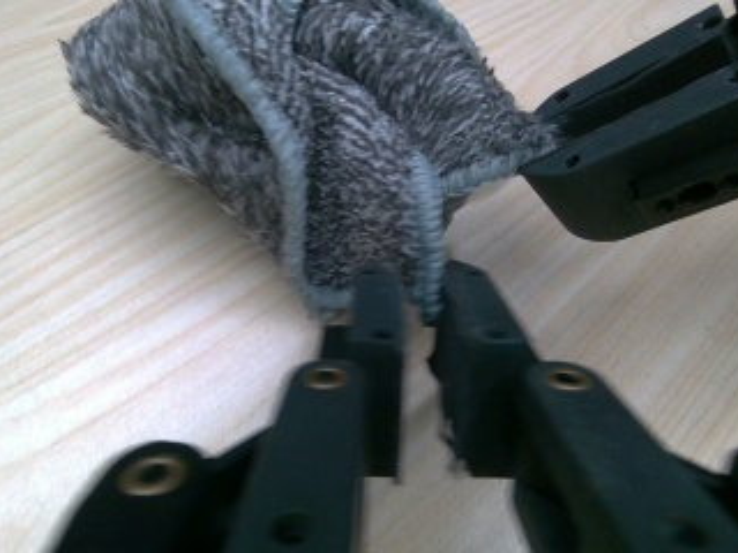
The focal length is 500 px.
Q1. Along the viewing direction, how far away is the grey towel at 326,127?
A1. 9.7 centimeters.

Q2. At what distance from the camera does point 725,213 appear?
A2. 16.5 centimeters.

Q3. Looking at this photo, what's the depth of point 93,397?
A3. 12.6 centimeters.

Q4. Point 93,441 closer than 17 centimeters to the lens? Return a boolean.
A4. True

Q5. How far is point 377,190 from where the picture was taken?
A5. 9.1 centimeters.

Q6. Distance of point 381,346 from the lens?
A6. 7.4 centimeters.

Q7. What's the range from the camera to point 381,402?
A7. 7.5 centimeters.

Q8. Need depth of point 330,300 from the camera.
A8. 11.2 centimeters.

